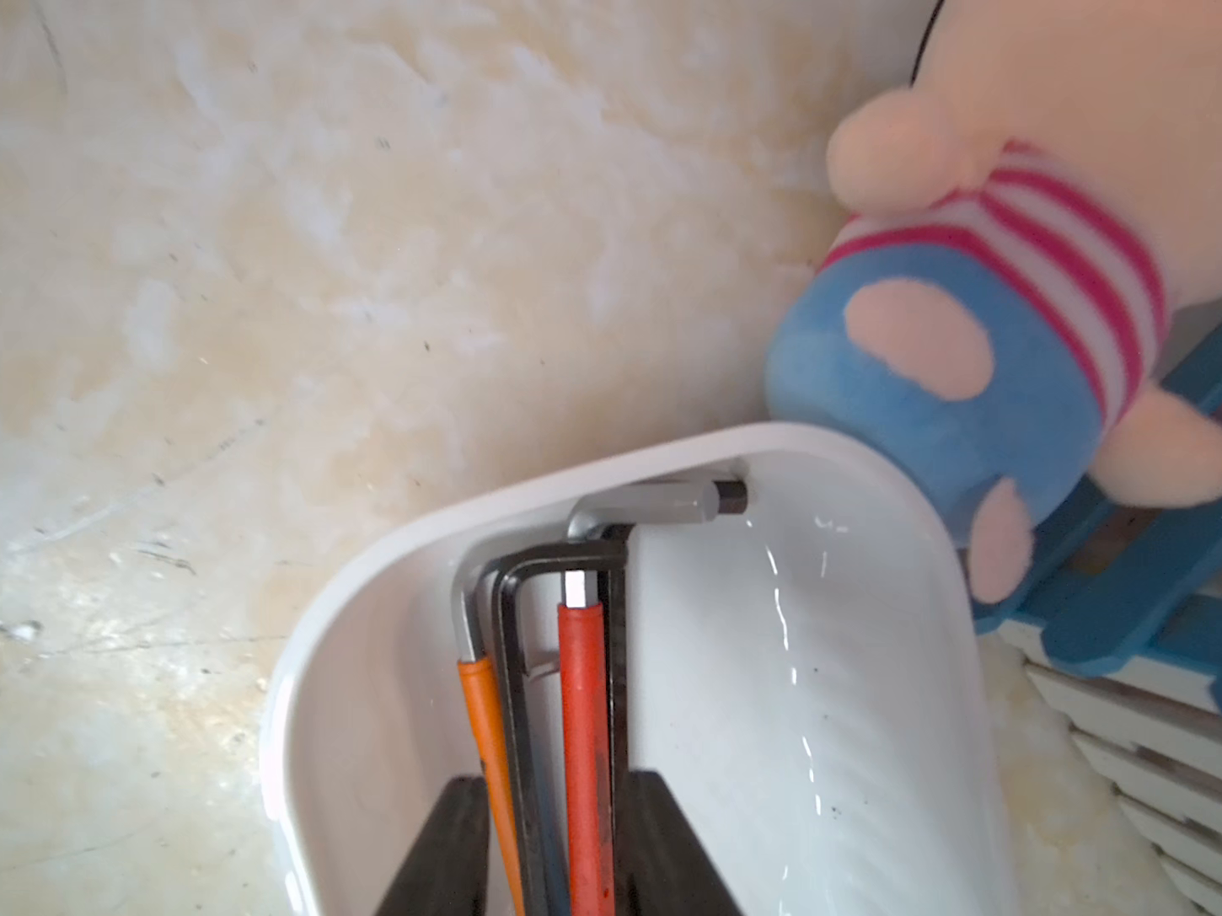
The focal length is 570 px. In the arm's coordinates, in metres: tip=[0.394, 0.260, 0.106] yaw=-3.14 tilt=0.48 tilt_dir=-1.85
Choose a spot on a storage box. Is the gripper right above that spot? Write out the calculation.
Storage box: at (827, 700)
Going straight down, the gripper lands at: (524, 690)
Error right in the picture ≈ 0.102 m
Error up in the picture ≈ -0.010 m
Picture right, in the arm's axes = (cos(yaw), sin(yaw)) = (cos(-3.14), sin(-3.14)) = (-1.000, -0.002)
Picture up, in the arm's axes = (-sin(yaw), cos(yaw)) = (0.002, -1.000)
Move = error right * picture right + error up * picture up = 0.102 * (-1.000, -0.002) + (-0.010) * (0.002, -1.000) = (-0.102, 0.010) m
Goal = tip + move = (0.394, 0.260) + (-0.102, 0.010) = (0.292, 0.270) m
Distance to move = sqrt((-0.102)^2 + 0.010^2) = 0.102 m
Lined up (within 0.02 m)? 0.102 >= 0.02, so no
